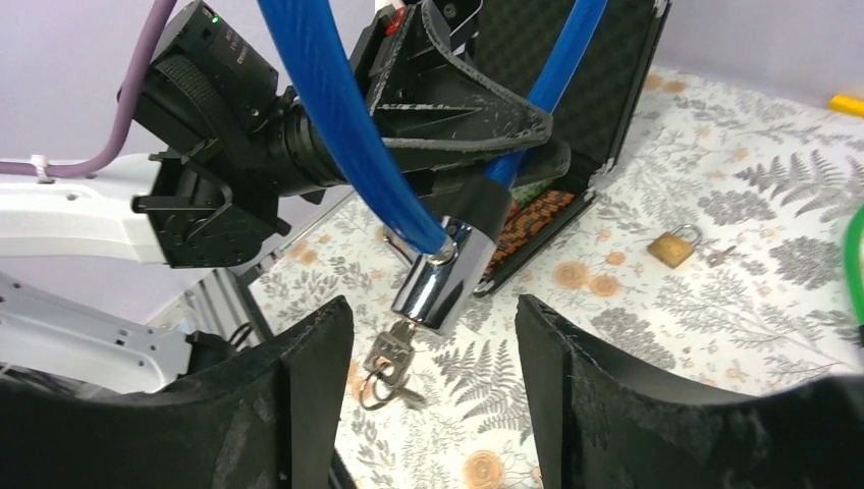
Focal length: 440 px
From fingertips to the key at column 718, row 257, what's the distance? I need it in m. 0.445 m
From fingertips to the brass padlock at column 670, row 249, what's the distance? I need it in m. 0.427 m
